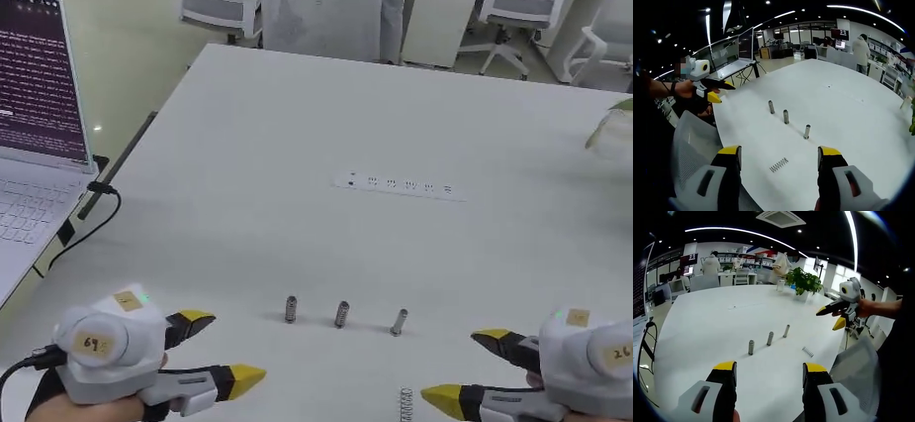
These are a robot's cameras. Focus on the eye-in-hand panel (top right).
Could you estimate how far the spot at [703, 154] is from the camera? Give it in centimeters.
Around 21.3 centimeters.
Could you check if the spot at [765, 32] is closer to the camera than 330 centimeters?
nope
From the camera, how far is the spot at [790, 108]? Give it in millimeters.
About 379 millimeters from the camera.
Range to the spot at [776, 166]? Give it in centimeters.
The spot at [776, 166] sits about 21.5 centimeters away.
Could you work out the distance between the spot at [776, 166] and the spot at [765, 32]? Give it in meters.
It's about 6.791 meters.
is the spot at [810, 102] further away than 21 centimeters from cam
yep
